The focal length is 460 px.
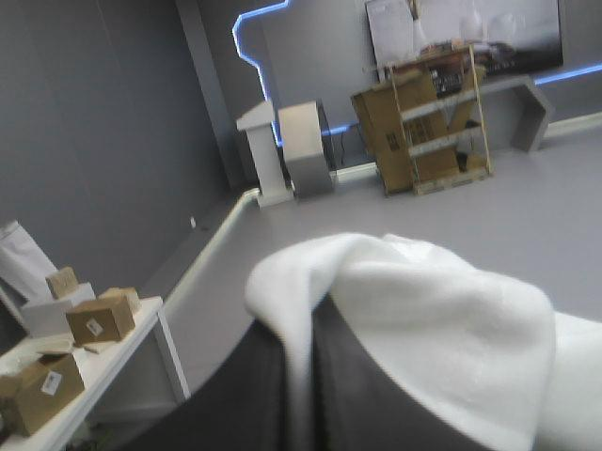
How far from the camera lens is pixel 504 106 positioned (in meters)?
4.51

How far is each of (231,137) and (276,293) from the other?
17.038ft

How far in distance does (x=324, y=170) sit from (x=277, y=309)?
4.72 metres

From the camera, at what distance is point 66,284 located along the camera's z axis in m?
1.88

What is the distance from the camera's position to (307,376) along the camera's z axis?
0.306 feet

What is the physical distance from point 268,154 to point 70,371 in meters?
3.85

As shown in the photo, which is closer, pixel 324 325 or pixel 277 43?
pixel 324 325

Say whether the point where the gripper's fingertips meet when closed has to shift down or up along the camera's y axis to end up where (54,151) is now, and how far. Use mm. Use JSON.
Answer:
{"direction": "up", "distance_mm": 316}

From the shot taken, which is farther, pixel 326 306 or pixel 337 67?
pixel 337 67

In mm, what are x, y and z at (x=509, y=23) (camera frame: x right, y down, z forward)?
(1965, -1660, 4359)

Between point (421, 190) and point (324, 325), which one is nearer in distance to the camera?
point (324, 325)

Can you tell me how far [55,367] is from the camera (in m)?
1.27

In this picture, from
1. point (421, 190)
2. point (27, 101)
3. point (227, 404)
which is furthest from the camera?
point (421, 190)

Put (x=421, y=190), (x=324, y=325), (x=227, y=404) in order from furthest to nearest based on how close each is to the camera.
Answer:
1. (x=421, y=190)
2. (x=324, y=325)
3. (x=227, y=404)

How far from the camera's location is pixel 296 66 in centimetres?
475.9

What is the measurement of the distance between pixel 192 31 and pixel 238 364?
524.7cm

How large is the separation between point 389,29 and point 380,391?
4850 millimetres

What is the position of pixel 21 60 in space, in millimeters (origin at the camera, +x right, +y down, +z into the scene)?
(-1470, -758, 2504)

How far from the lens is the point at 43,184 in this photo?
250.2 cm

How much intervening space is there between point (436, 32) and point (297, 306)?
4.84 metres

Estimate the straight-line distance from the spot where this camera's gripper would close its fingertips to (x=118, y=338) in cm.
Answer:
170.6

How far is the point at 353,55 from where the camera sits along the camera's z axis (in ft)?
15.35

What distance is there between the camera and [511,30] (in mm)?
4379

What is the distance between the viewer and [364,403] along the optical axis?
0.230 feet

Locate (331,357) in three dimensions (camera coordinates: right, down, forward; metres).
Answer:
(0.006, 0.028, 0.084)

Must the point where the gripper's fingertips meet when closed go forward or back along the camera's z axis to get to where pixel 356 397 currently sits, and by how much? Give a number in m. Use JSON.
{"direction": "back", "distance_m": 0.048}

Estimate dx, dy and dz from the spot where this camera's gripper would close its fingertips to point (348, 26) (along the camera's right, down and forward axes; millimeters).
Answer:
(501, -1761, 4469)
